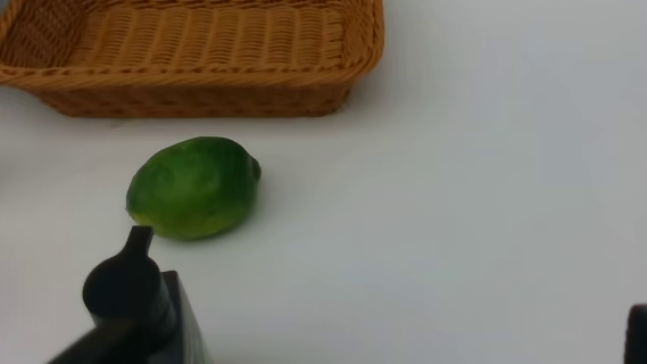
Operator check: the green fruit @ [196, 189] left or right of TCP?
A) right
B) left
B) left
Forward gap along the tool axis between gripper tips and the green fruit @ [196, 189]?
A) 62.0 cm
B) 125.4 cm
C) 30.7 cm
C) 30.7 cm
